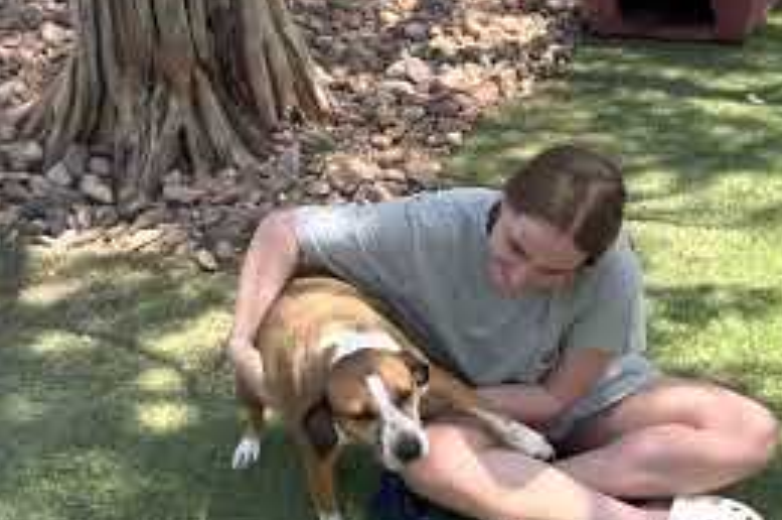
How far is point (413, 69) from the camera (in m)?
5.523
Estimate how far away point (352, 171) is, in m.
4.664
